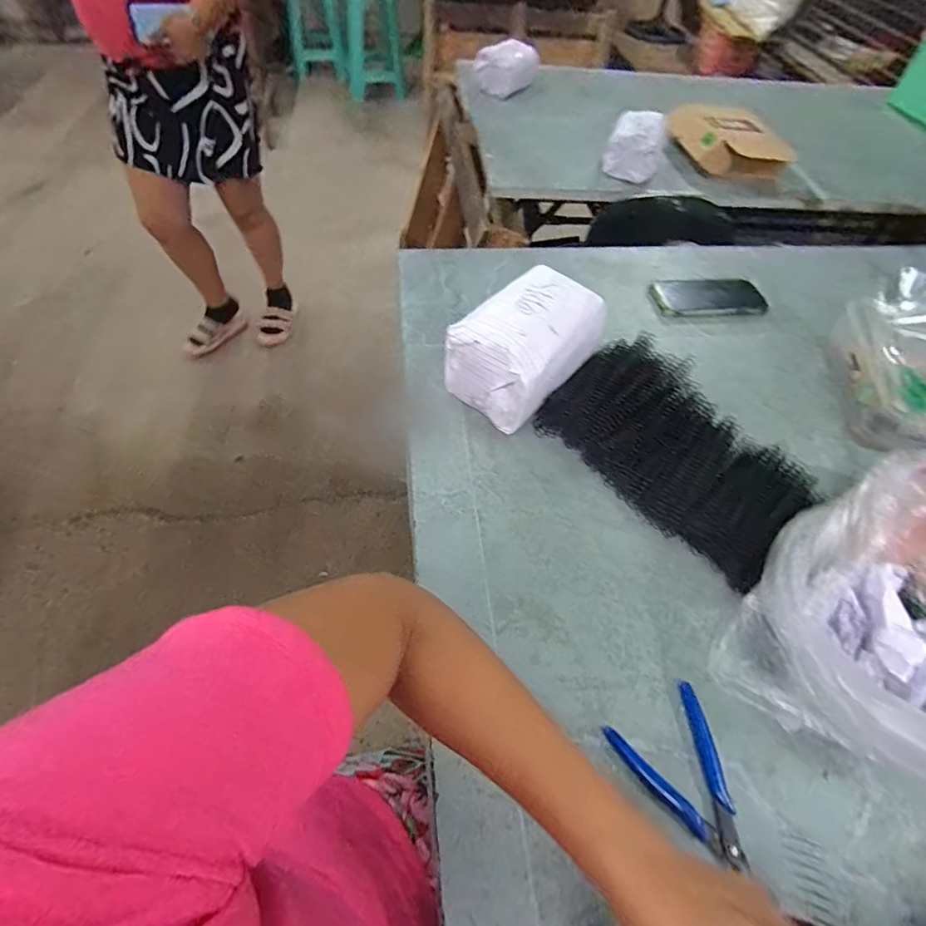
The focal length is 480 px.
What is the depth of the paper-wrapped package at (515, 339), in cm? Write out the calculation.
Opposite edges: (577, 282), (459, 401)
True size across the view ≈ 19.9 cm
Apparent size = sqrt((577 - 459)^2 + (401 - 282)^2) = 168 px
Distance = focal length * true size / apparent size = 480 * 19.9 / 168 = 56.9 cm
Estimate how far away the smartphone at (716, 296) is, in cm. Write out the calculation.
Opposite edges: (652, 299), (763, 296)
True size across the view ≈ 17.0 cm
Apparent size = sqrt((763 - 652)^2 + (299 - 296)^2) = 111 px
Distance = focal length * true size / apparent size = 480 * 17.0 / 111 = 73.5 cm
